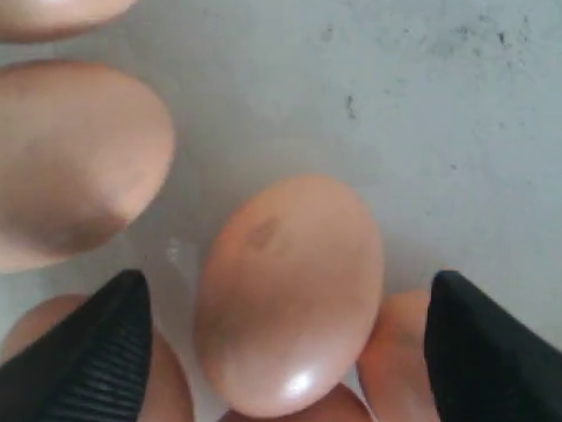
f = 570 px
how much farther the spot at (372, 160) is than the spot at (203, 348): 3.1cm
the smudged box floor at (479, 81) z distance from camera: 15.2cm
the spot at (216, 368) camera depth: 12.2cm
viewer distance to the spot at (56, 88): 10.7cm
